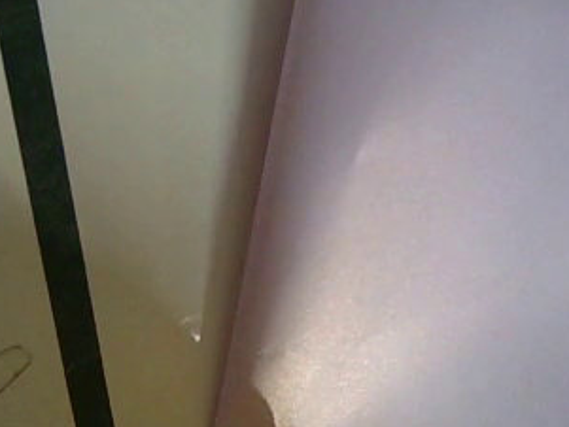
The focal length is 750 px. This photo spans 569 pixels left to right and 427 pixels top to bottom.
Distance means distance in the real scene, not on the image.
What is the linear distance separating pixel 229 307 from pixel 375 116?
29mm

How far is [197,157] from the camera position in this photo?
7.8cm

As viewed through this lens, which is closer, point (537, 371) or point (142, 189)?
point (142, 189)

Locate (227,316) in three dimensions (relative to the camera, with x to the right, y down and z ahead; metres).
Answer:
(-0.006, 0.012, 0.085)

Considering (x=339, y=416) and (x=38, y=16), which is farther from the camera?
(x=339, y=416)

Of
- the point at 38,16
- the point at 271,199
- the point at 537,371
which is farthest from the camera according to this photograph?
the point at 537,371

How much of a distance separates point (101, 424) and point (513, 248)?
2.77 inches

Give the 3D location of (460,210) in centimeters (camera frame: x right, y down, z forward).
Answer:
(2.5, 0.0, 10.7)

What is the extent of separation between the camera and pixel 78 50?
0.067 meters

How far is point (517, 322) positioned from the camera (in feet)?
0.403

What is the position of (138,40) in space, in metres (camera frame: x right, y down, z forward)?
(-0.014, -0.016, 0.071)

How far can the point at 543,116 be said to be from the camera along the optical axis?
0.379 feet

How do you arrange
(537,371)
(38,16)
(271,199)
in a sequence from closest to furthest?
1. (38,16)
2. (271,199)
3. (537,371)

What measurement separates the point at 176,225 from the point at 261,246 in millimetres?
12

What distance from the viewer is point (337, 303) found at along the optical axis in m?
0.095

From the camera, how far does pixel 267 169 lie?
0.275 ft

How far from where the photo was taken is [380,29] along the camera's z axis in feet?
0.293

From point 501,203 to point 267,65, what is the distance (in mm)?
50

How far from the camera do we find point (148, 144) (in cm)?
7.4

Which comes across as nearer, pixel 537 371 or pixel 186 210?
pixel 186 210

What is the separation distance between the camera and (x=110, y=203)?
72 millimetres
